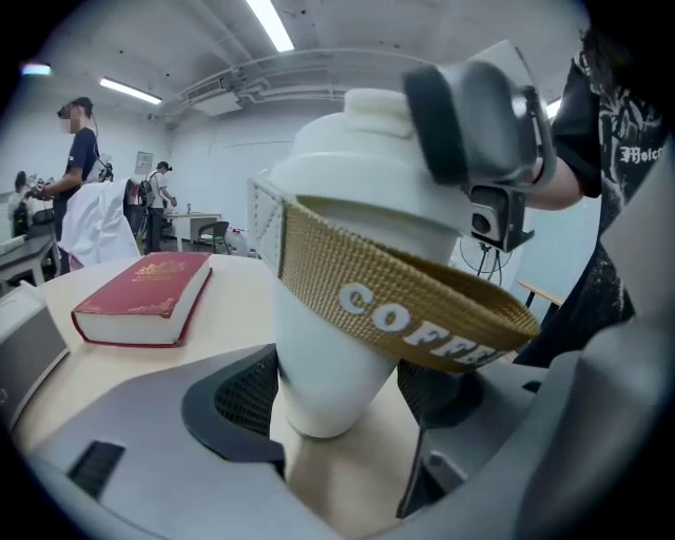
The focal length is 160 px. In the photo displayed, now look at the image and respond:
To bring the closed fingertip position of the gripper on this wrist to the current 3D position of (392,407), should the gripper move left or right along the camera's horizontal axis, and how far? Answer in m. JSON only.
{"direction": "right", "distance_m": 0.051}

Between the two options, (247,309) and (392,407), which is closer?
(392,407)

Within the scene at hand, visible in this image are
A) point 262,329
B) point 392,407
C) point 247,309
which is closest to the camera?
point 392,407

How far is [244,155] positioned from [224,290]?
3458mm

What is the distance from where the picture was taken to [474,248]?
2.37 metres

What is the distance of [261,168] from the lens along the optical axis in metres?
2.48

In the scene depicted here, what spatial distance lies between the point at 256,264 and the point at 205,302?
24.2cm

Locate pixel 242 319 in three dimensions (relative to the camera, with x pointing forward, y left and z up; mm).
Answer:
(228, 152, -80)

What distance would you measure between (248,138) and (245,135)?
0.13 m

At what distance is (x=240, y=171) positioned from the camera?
8.245 ft

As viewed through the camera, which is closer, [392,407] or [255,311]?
[392,407]

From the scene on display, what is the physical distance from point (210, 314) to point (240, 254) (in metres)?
2.81

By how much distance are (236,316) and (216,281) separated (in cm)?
15.7

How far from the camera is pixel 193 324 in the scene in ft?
0.60

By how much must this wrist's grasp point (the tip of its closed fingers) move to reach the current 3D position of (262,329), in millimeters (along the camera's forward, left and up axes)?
(107, 120, -37)

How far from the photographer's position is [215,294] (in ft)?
0.89

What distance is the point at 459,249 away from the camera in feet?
8.41

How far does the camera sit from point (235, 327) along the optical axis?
20.7 cm

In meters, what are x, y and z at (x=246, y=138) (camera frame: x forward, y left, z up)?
(2.330, 1.761, 2.546)

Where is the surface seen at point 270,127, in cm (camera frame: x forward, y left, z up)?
(224.8, 123.4, 265.1)

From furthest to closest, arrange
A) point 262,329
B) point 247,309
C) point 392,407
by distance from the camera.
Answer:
point 247,309 > point 262,329 > point 392,407

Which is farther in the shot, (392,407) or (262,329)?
(262,329)

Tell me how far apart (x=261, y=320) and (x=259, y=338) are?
4.1cm

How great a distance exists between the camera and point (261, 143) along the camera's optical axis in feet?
7.70

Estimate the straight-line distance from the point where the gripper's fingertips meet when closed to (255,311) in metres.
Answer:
0.21

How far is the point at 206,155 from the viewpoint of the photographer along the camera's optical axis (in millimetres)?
2451
